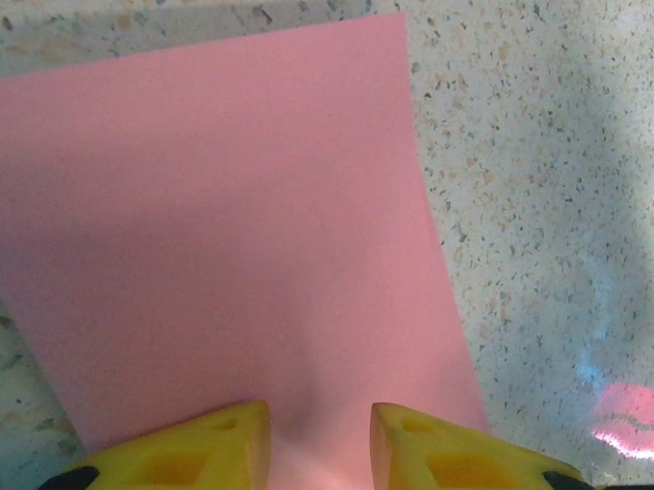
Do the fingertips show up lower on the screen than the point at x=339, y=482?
no
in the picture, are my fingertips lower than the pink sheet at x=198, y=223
yes
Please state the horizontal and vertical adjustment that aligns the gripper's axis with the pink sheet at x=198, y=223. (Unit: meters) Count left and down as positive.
0.024, -0.042
